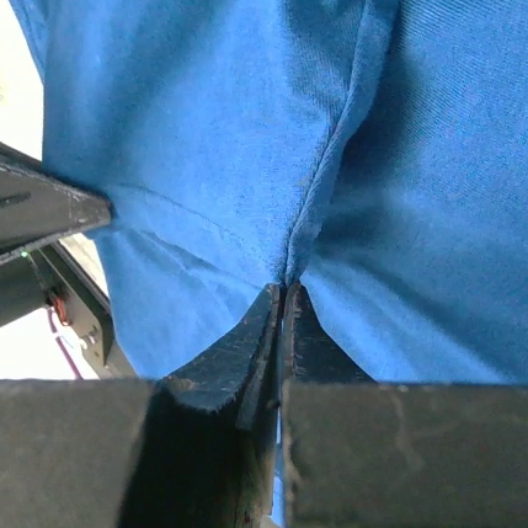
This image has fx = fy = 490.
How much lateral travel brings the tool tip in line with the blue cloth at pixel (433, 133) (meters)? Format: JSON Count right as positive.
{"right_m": 0.039}
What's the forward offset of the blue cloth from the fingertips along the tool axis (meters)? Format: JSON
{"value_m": 0.017}
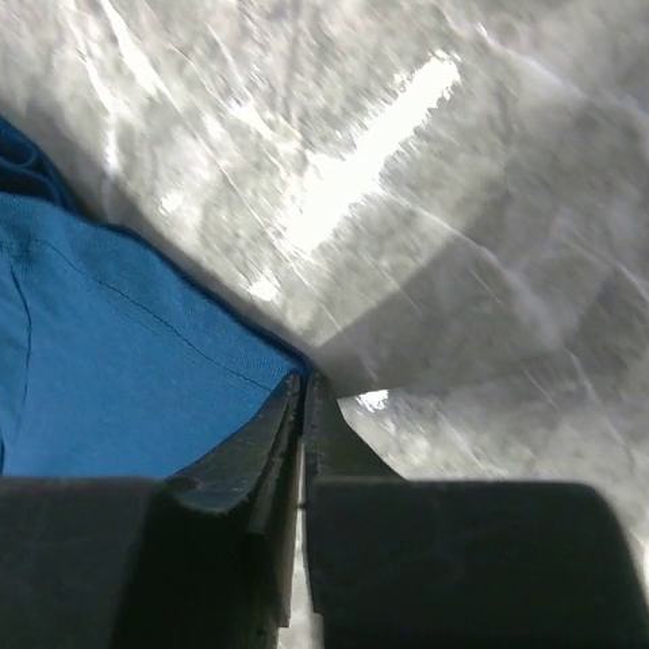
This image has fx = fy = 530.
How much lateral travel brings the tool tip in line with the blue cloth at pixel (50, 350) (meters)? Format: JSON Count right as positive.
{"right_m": -0.101}
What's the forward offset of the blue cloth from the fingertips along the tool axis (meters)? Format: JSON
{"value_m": 0.040}
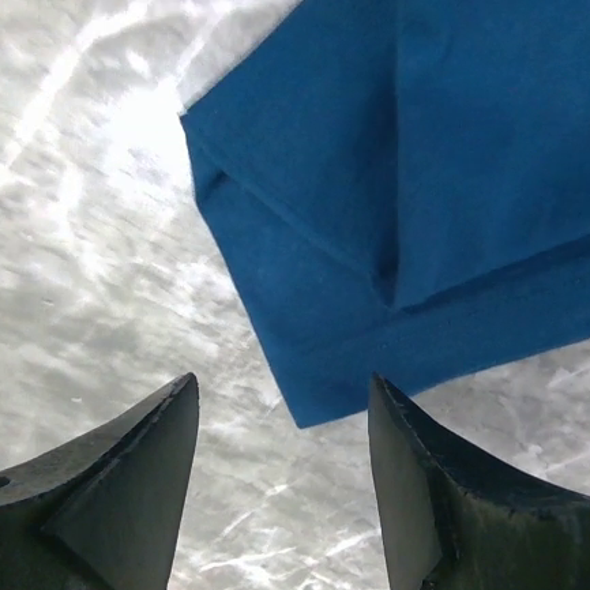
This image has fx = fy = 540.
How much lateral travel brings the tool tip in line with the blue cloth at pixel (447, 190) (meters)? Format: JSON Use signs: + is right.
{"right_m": 0.045}
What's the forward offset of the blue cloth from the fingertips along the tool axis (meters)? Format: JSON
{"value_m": 0.041}
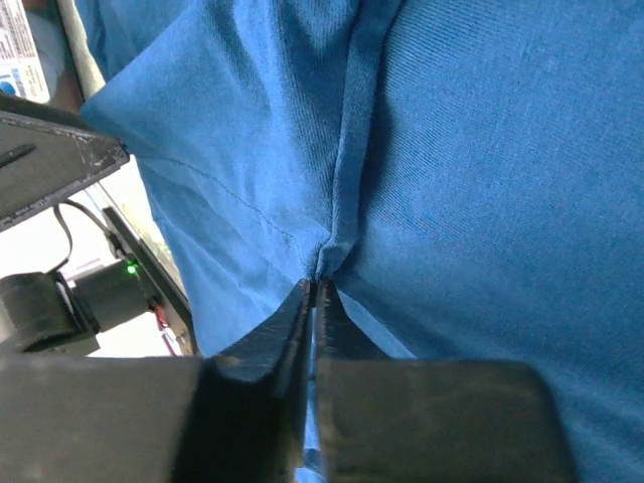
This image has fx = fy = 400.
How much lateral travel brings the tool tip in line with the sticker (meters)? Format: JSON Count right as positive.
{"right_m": -0.224}
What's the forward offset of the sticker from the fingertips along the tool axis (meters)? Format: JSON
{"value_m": 0.198}
